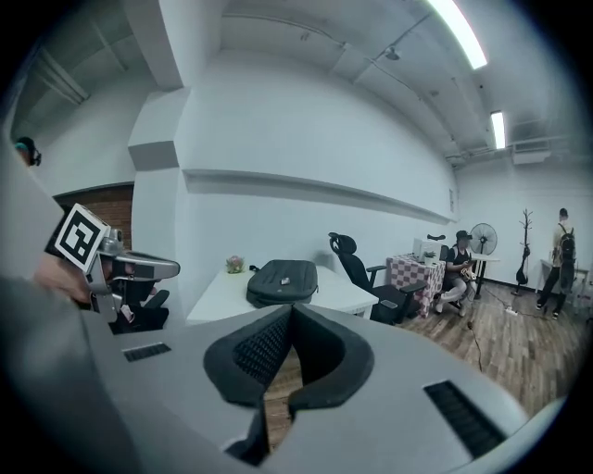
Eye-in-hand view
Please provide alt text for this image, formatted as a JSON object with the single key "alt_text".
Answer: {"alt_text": "Fisheye view from a gripper facing a white table with a dark bag on it, in a white-walled room with an office chair and people in the background."}
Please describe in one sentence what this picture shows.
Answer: A fisheye view past a gripper's dark fingers shows a white-walled room with a dark bag on a white table, a black office chair, a checked cloth, a standing fan, and people in the background.
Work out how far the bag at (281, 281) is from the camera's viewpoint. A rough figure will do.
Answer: 0.7 metres
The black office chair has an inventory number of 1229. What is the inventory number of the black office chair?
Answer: The inventory number of the black office chair is 1229.
